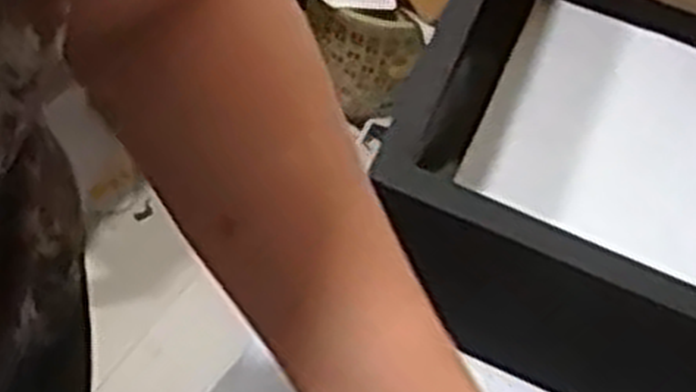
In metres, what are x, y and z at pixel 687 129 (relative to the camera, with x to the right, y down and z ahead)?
(0.249, -0.050, 0.835)

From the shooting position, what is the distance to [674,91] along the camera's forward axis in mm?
847

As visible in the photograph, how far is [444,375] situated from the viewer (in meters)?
0.401

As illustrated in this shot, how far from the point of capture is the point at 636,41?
2.824 ft

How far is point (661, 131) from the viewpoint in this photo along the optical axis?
0.840 metres

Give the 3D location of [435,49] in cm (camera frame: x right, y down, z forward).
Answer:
(5.6, -9.6, 71.6)

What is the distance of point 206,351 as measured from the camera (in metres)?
1.500

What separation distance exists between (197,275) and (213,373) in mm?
135

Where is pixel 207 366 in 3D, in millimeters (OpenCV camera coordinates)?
(-192, 232, 1494)

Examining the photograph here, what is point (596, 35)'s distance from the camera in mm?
863

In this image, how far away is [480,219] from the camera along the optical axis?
59.3 cm

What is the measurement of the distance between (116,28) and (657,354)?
1.208ft

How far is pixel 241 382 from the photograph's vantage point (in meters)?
0.687

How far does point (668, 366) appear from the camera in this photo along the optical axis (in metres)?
0.624
